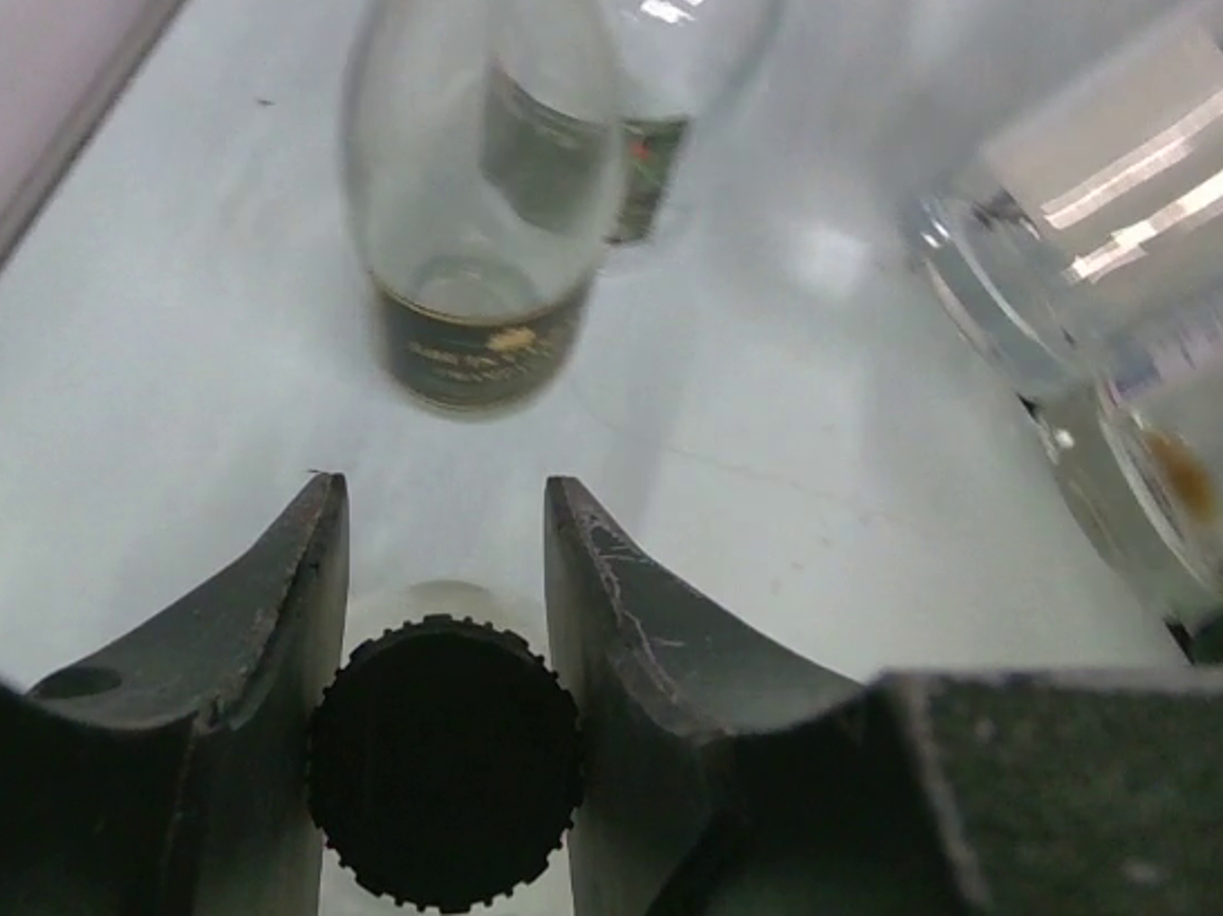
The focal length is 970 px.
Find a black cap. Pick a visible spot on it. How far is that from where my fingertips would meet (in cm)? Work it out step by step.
Where the fingertips would meet: at (454, 495), depth: about 14.9 cm
Black cap: at (446, 749), depth: about 9.8 cm
Forward = object depth - fingertip depth = 9.8 - 14.9 = -5.1 cm
Right of the fingertips: about 0.0 cm
Down from the fingertips: about 2.0 cm
Distance = sqrt(forward^2 + right^2 + down^2) = sqrt((-5.1)^2 + 0.0^2 + 2.0^2) = 5.5 cm
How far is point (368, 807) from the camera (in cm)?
9.7
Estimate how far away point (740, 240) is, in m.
0.421
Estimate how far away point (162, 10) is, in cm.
51.0
